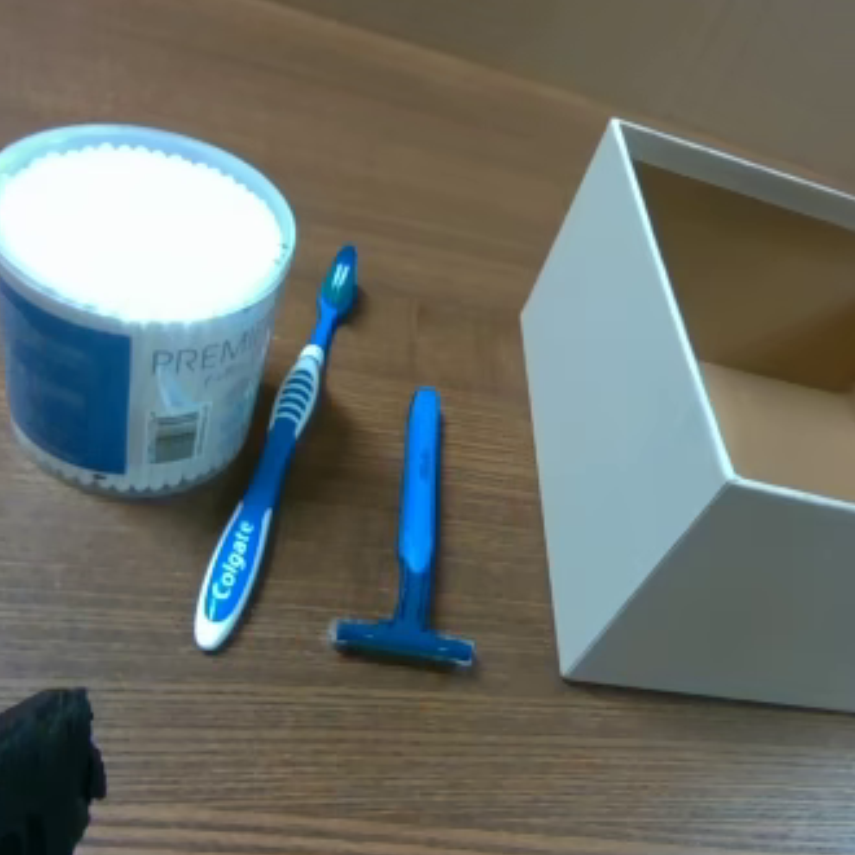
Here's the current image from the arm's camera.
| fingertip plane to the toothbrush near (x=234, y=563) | 0.132 metres |
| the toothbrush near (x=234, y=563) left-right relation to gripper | left |
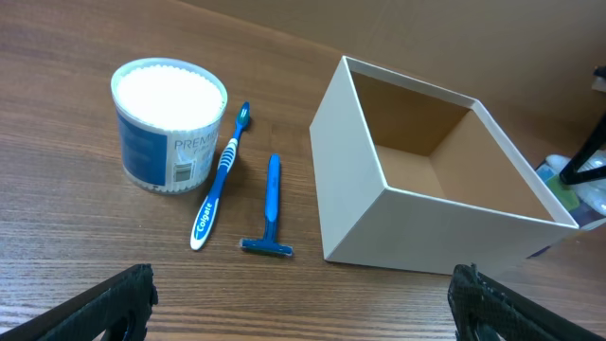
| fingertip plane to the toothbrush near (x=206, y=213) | 0.136 metres |
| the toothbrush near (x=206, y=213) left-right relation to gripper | left |
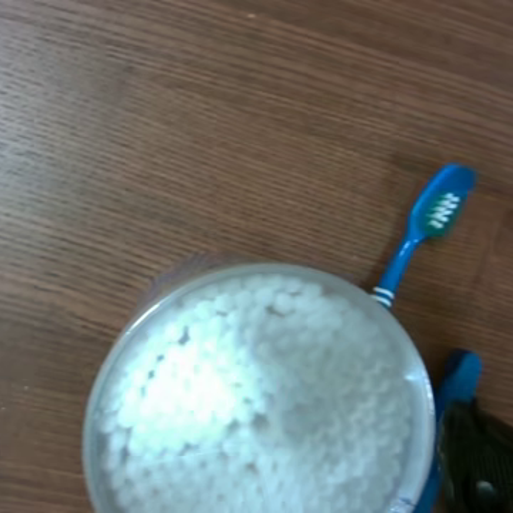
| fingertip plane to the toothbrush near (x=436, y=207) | 0.096 metres |
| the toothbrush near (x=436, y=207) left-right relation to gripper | right |
